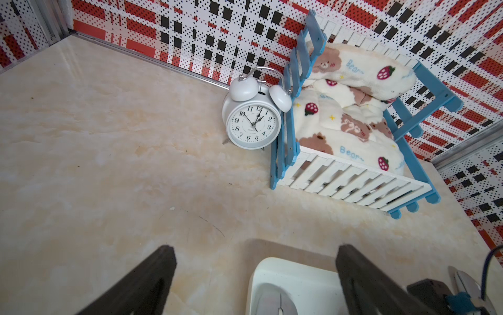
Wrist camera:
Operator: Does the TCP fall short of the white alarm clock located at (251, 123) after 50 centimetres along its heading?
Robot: No
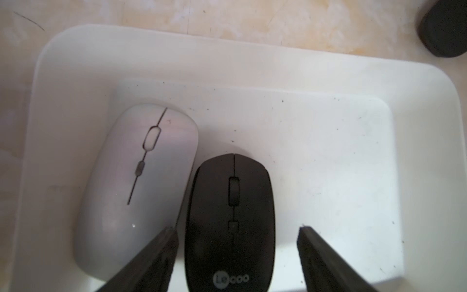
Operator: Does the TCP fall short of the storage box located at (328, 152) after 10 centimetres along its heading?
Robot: No
